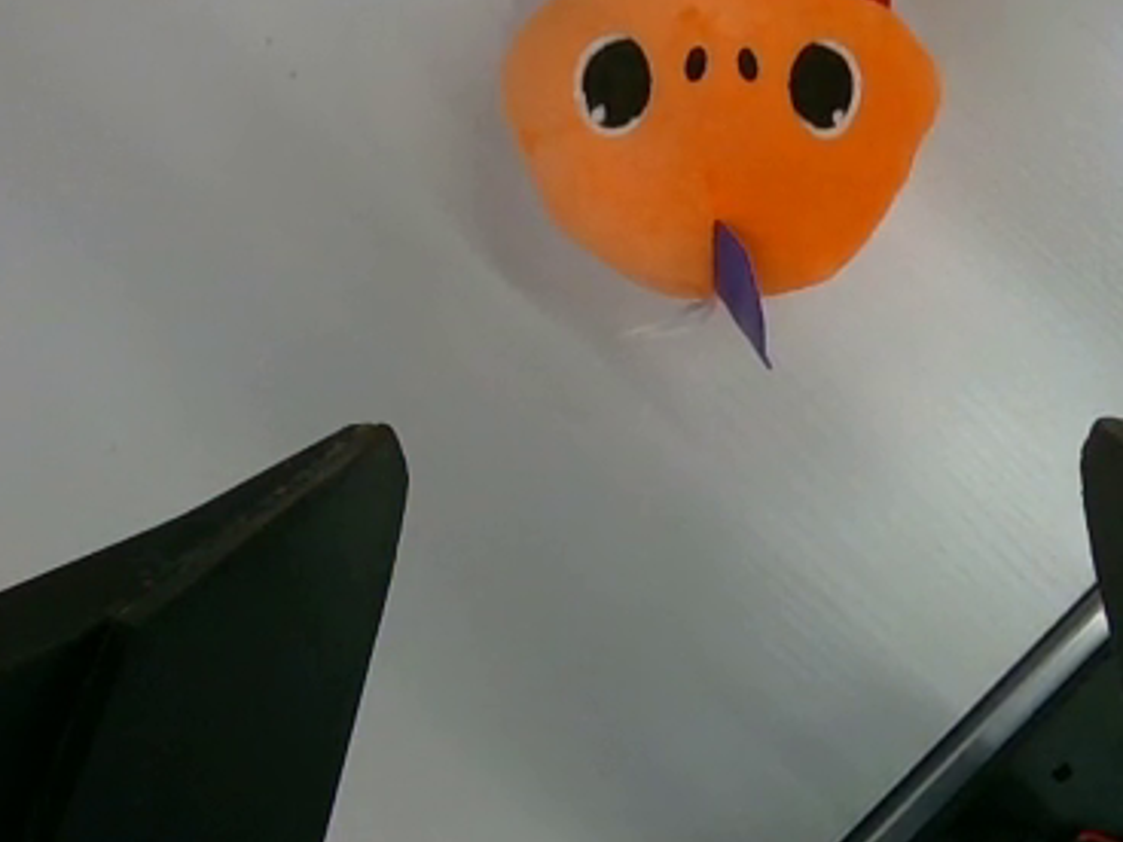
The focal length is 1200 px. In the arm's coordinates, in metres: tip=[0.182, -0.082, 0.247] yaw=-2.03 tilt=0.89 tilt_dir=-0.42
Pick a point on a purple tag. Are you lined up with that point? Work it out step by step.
Purple tag: pixel (740, 294)
Going straight down, the gripper lands at: (786, 375)
Error right in the image: about -0.009 m
Error up in the image: about 0.025 m
Image right, in the arm's axes = (cos(yaw), sin(yaw)) = (cos(-2.03), sin(-2.03)) = (-0.443, -0.896)
Image up, in the arm's axes = (-sin(yaw), cos(yaw)) = (0.896, -0.443)
Move = error right * image right + error up * image up = -0.009 * (-0.443, -0.896) + 0.025 * (0.896, -0.443) = (0.026, -0.003) m
New position = tip + move = (0.182, -0.082) + (0.026, -0.003) = (0.208, -0.085) m
Distance to move = sqrt(0.026^2 + (-0.003)^2) = 0.026 m
Lined up (within 0.02 m)? 0.026 >= 0.02, so no
